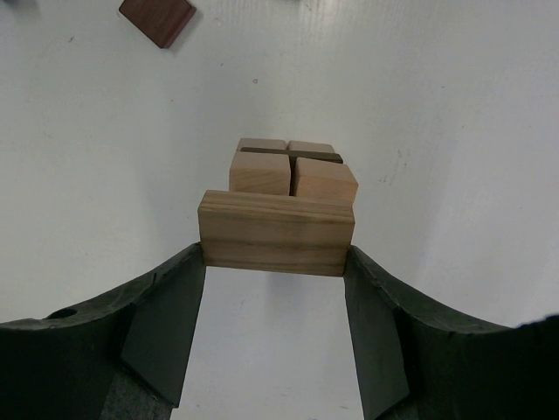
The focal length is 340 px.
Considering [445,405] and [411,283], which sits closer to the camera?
[445,405]

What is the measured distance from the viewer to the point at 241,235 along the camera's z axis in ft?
0.453

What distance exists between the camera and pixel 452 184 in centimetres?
25.1

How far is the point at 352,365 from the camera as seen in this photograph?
1.087ft

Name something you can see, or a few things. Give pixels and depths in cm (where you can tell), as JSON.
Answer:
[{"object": "tower", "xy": [293, 171]}, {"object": "tan block", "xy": [276, 233], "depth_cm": 13.7}]

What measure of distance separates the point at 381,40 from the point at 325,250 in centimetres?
14.4

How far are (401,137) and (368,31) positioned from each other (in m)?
0.072

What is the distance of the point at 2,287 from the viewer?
280 millimetres

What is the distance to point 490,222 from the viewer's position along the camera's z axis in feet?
0.875

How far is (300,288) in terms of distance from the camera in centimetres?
28.9

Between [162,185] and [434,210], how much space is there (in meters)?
0.204

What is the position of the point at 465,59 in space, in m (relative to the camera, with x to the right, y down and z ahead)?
(0.113, -0.093, 0.214)

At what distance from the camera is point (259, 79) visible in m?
0.216

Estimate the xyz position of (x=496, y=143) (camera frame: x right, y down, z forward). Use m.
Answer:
(0.148, -0.046, 0.238)

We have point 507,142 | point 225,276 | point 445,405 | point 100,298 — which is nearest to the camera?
point 445,405

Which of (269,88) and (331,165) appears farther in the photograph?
(269,88)

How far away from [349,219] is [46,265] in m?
0.260

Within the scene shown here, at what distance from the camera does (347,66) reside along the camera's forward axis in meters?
0.214
